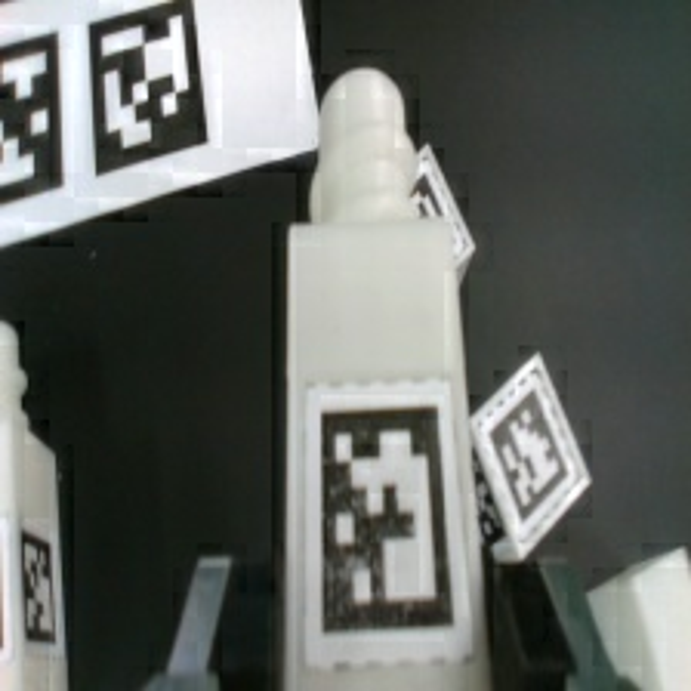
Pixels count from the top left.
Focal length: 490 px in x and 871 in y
In this picture, how far from the camera is the point at (152, 630)? Answer in a sentence.
From the viewpoint of this photo, the point at (152, 630) is 6.9 inches away.
In this picture, how far from the camera is the point at (273, 325)? Answer in a sentence.
From the viewpoint of this photo, the point at (273, 325) is 8.0 inches away.
In this picture, how far from the camera is the point at (266, 229)? Answer in a sentence.
From the viewpoint of this photo, the point at (266, 229) is 8.3 inches away.
In this picture, how far from the camera is the point at (143, 572)? Answer in a sentence.
From the viewpoint of this photo, the point at (143, 572) is 7.0 inches away.
In this picture, how far from the camera is the point at (590, 211)? Answer in a sentence.
From the viewpoint of this photo, the point at (590, 211) is 8.9 inches away.
In this picture, how far from the camera is the point at (516, 488)? Answer in a sentence.
From the viewpoint of this photo, the point at (516, 488) is 6.5 inches away.
Kindly provide the distance between the point at (143, 572) and the point at (266, 229). Answer in a sentence.
The 3D distance between the point at (143, 572) and the point at (266, 229) comes to 3.6 inches.
Q: distance between the point at (492, 242) and the point at (273, 325)? Answer in a sentence.
Taking depth into account, the point at (492, 242) and the point at (273, 325) are 3.9 inches apart.
